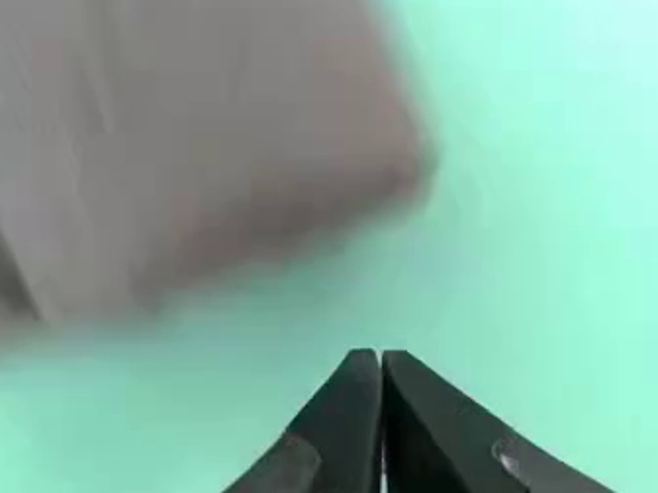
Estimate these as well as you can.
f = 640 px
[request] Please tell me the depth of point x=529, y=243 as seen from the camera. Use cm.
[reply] Roughly 14.5 centimeters from the viewpoint.
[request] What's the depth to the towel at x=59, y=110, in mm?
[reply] The camera is 134 millimeters from the towel at x=59, y=110.
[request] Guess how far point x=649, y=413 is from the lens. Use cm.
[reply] Estimated at 14.5 centimeters.
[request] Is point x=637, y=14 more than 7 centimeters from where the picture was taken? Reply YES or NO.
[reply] YES
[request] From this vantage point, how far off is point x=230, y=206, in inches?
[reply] I'd say 5.4 inches.
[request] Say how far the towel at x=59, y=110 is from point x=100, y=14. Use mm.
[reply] approx 22 millimeters
